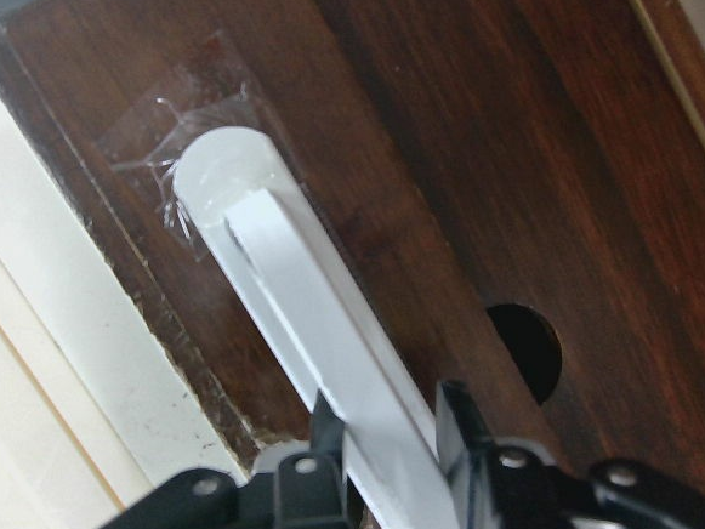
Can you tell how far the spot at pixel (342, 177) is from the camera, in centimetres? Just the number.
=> 17.5
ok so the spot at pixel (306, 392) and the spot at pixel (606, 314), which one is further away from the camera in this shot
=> spot at pixel (606, 314)
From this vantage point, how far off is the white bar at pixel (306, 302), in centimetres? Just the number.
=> 13.4
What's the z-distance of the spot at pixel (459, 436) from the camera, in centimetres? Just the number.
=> 12.6
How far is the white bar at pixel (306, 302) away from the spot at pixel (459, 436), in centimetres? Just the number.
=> 4.6
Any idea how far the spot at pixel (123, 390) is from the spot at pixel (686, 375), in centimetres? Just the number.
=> 19.2
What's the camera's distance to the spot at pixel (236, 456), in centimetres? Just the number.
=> 18.1
